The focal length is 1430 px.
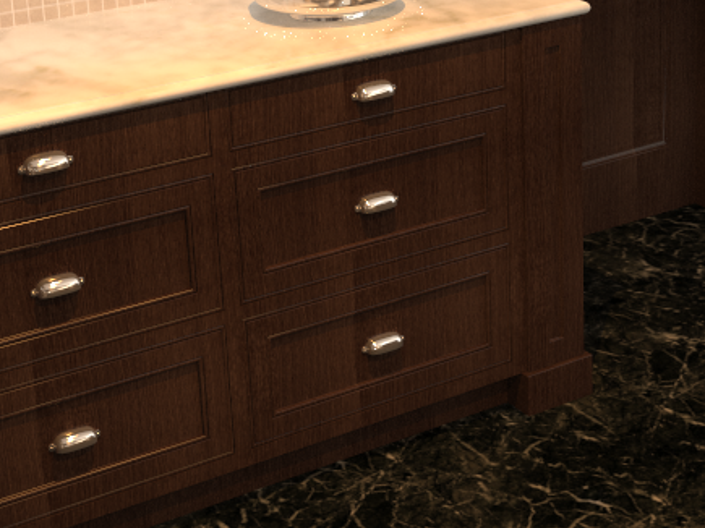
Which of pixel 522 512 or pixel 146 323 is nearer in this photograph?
pixel 146 323

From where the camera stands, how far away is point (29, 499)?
268 cm

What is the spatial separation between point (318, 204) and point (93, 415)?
0.58 m

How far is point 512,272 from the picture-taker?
310 centimetres

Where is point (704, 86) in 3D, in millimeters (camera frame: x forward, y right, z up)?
(4140, 1013, 512)

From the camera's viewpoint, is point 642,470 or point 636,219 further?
point 636,219

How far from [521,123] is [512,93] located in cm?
7

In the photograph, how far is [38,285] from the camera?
2.55 meters

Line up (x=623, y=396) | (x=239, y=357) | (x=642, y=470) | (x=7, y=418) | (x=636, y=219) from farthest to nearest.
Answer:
1. (x=636, y=219)
2. (x=623, y=396)
3. (x=642, y=470)
4. (x=239, y=357)
5. (x=7, y=418)

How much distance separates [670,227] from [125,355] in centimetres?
200

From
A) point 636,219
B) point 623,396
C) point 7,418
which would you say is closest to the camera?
point 7,418

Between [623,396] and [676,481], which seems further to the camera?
[623,396]

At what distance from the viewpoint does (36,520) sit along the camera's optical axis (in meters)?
2.71

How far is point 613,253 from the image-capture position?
13.1 ft

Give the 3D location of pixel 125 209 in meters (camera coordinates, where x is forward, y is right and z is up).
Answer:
(2.58, -0.41, 0.10)

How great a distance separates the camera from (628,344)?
352 cm

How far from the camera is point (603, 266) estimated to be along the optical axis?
3931mm

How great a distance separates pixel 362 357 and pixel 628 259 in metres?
1.24

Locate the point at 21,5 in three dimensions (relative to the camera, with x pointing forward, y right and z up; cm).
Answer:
(297, -70, 54)

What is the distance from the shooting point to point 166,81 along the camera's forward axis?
8.32ft

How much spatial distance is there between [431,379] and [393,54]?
0.72 meters

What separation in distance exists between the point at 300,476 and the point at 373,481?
15cm

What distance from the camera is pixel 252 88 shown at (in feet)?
8.63
